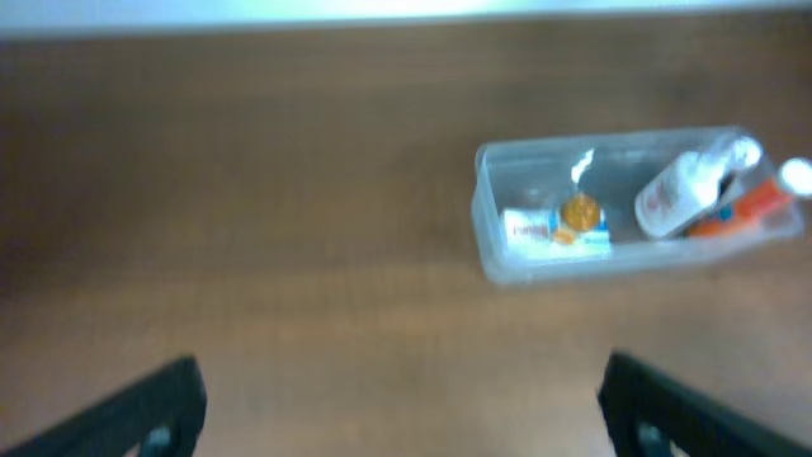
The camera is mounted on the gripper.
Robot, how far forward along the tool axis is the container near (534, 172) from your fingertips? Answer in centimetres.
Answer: 38.6cm
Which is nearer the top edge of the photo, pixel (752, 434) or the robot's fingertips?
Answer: the robot's fingertips
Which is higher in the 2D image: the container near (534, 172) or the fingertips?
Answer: the container near (534, 172)
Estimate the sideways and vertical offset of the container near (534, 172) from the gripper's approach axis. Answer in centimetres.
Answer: 14.8cm right, then 7.7cm down
